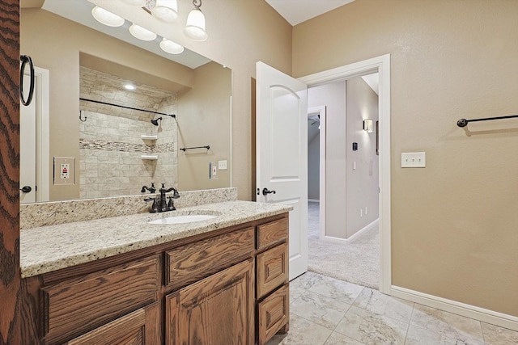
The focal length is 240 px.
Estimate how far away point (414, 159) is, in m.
1.986
